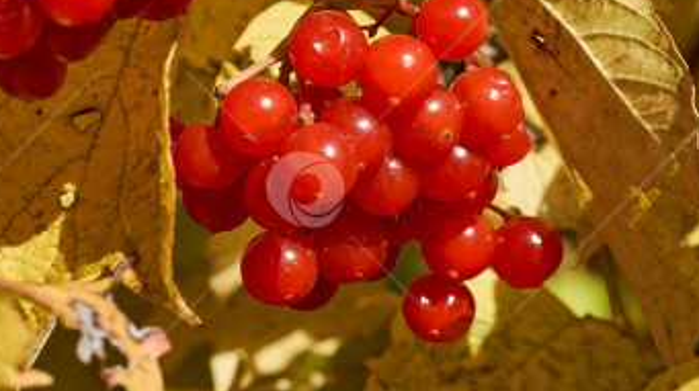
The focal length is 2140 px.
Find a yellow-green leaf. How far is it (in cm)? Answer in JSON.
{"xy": [591, 84], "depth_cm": 28.2}
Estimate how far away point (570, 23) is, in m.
0.283
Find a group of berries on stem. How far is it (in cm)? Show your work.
Position in the image: (372, 164)
Edges: (175, 148), (556, 234)
Size in the image = sqrt((556 - 175)^2 + (234 - 148)^2) = 391 px
Physical size: about 4.9 cm
Depth = focal length * physical size / size in the image = 2140 * 4.9 / 391 = 26.8 cm
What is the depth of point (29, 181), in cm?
27.6
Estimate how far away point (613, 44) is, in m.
0.279
